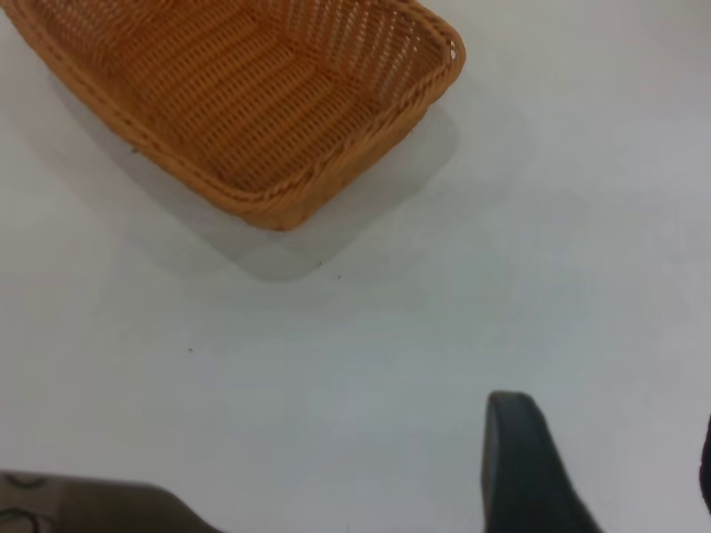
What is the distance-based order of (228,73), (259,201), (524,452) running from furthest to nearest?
(228,73) > (259,201) > (524,452)

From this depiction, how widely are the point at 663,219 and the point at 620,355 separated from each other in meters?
0.11

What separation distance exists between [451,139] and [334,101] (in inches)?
3.71

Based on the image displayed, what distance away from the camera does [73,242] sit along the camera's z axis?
480 mm

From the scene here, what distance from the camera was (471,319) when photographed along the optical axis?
1.484 ft

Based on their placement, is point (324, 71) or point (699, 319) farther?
point (324, 71)

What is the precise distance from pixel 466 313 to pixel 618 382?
10.4 centimetres

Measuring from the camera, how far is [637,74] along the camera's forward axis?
1.783 feet

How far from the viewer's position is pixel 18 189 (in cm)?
50.0

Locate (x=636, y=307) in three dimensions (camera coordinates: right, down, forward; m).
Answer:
(0.191, 0.024, 0.455)

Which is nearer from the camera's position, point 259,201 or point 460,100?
point 259,201

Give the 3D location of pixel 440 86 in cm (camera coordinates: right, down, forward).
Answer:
(5.8, -11.8, 43.2)

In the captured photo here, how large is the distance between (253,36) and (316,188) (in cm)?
21.4

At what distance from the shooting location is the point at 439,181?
0.50 meters

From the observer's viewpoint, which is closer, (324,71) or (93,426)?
(93,426)

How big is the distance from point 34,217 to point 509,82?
374mm

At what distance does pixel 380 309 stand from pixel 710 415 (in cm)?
21.5

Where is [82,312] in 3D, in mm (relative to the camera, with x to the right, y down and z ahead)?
(-179, 27, 457)

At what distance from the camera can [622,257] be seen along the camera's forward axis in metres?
0.47

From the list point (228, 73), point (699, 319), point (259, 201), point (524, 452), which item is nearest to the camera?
point (524, 452)

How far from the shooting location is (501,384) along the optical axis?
1.419 ft

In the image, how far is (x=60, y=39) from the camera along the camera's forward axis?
0.51 meters

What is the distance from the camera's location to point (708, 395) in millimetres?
428
